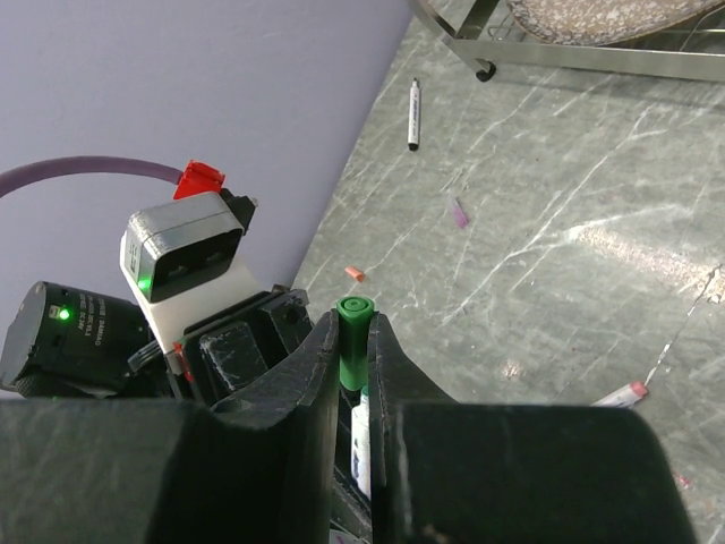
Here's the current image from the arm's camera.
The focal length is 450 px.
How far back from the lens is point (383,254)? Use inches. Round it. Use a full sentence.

The camera is separated from point (383,254) by 23 in.

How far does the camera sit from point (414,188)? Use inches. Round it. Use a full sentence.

Point (414,188) appears at a camera distance of 23 in.

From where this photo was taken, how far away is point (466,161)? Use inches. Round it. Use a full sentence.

The depth at point (466,161) is 21 in.

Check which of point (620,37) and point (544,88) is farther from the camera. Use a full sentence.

In this photo, of point (620,37) and point (544,88), the more distant one is point (544,88).

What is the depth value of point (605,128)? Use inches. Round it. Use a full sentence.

The camera sees point (605,128) at a depth of 16 in.

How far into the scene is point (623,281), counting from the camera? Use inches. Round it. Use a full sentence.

The depth of point (623,281) is 14 in.

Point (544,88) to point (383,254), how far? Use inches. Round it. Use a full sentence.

Measured point to point, point (544,88) and point (383,254) are 11 in apart.

